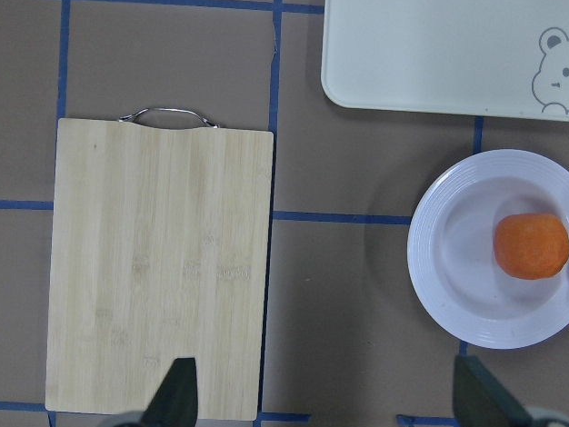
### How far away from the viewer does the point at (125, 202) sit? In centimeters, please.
approx. 47.0 centimeters

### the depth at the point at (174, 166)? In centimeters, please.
approx. 47.0 centimeters

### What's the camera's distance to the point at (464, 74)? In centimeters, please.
approx. 48.7 centimeters

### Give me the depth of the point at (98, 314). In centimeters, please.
approx. 47.4 centimeters

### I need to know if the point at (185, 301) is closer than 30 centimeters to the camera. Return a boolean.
false

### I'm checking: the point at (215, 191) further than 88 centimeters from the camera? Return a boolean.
false

